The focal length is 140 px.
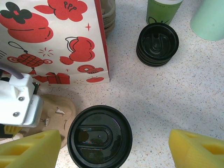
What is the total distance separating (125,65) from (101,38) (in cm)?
16.2

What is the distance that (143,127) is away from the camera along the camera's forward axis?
292 mm

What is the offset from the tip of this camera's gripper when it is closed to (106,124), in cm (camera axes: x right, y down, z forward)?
(-1.0, 1.8, 9.0)

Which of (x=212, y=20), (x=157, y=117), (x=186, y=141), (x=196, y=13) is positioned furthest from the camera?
(x=196, y=13)

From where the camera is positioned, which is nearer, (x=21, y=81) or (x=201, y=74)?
(x=21, y=81)

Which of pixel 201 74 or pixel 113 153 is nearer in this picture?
pixel 113 153

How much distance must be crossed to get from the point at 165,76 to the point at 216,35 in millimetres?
177

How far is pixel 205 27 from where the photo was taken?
0.346 m

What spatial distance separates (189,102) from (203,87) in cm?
5.3

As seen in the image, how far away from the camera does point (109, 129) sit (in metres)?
0.179

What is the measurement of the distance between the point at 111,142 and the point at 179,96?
214mm

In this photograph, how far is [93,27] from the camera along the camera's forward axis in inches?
6.86

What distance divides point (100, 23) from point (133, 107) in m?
0.196

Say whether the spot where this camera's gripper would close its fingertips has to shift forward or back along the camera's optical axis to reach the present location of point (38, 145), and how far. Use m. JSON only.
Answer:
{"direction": "back", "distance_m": 0.025}

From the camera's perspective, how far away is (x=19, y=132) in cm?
25.9

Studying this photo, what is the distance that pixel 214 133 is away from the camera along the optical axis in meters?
0.281

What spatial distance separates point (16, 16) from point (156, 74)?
290mm

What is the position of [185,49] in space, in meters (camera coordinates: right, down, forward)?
(0.194, -0.097, 0.362)

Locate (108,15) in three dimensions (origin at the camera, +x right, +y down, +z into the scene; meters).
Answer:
(-0.008, -0.152, 0.296)

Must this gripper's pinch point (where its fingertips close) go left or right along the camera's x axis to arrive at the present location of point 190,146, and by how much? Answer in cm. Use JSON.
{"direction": "right", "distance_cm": 3.8}

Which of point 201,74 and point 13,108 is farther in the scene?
point 201,74

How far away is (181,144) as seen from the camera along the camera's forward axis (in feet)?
0.252

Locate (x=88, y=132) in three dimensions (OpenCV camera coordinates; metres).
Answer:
(-0.031, 0.063, 0.182)

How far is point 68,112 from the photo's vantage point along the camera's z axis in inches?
12.09

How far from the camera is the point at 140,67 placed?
1.138 feet

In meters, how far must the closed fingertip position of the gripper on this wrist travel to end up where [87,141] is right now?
0.100

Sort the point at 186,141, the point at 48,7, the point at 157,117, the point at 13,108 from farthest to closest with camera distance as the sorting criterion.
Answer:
the point at 157,117 > the point at 13,108 > the point at 48,7 > the point at 186,141
